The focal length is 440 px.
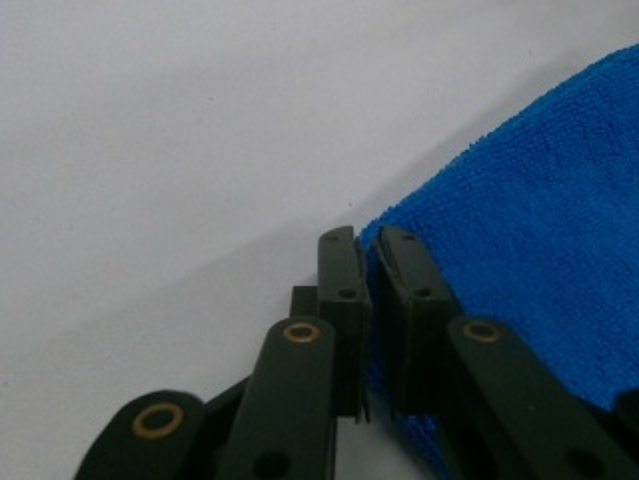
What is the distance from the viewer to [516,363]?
2.42 inches

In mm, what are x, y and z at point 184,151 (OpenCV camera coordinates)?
(-39, -26, 125)

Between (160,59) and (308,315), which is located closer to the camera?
(308,315)

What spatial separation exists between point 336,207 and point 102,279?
6.4cm

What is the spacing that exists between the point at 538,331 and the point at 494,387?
0.155 feet

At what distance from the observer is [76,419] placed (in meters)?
0.092

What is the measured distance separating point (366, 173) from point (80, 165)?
3.18 inches

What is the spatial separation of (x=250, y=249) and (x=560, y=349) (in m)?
0.078

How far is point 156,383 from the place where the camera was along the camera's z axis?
0.098 meters

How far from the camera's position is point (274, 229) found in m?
0.120

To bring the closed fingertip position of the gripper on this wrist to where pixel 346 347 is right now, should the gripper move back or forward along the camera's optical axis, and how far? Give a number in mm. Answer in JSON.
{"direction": "back", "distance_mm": 38}

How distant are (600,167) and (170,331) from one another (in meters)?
0.126

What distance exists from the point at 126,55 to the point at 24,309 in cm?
8.3

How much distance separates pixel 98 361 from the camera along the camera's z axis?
0.098 metres

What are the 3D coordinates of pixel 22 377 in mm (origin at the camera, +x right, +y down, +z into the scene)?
(-64, 30, 93)

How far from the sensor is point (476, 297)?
0.098 m

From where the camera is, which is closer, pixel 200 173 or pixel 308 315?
pixel 308 315

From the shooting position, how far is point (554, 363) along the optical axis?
0.309 ft

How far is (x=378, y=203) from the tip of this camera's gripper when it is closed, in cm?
2.6

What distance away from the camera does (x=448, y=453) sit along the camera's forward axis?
0.229ft

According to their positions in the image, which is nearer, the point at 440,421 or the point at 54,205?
the point at 440,421

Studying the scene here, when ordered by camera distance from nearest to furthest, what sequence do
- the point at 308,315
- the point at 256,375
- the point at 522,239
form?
the point at 256,375 < the point at 308,315 < the point at 522,239

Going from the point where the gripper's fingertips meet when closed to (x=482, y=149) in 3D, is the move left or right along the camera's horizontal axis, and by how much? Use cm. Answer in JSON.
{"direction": "right", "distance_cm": 3.2}

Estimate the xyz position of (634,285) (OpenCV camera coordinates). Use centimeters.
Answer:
(7.8, 1.1, 10.6)

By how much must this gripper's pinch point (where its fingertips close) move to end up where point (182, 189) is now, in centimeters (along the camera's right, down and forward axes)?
(-4.8, -2.2, 0.6)

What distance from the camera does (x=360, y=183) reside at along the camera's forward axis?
0.132 metres

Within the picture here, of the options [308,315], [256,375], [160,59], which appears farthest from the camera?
[160,59]
